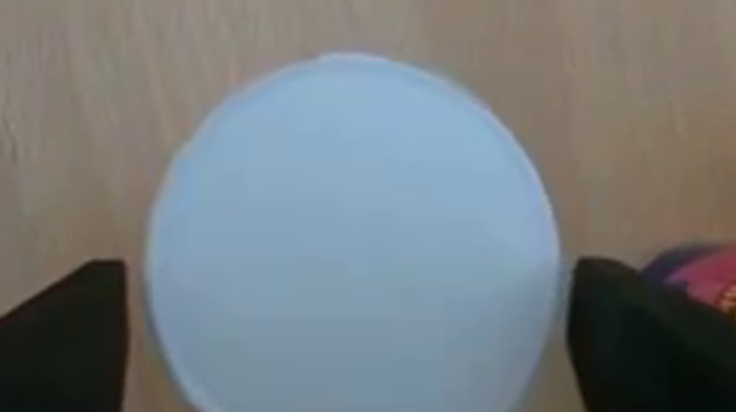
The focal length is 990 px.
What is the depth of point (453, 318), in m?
0.10
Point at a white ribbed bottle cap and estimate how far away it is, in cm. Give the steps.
Location: (352, 242)
Edge pixels: (148, 267), (560, 267)
Size in the image = 560 - 148 = 412 px
Real size ~ 4.2 cm
Distance from the camera = focal length * real size / size in the image = 990 * 4.2 / 412 = 10.1 cm
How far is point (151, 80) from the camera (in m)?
0.16
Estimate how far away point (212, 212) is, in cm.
9.9
